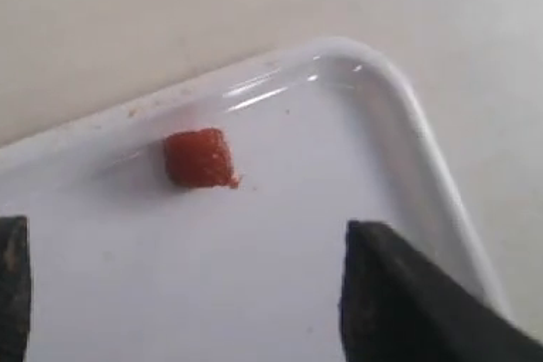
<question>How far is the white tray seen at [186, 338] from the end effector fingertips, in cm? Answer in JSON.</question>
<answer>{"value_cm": 11}</answer>
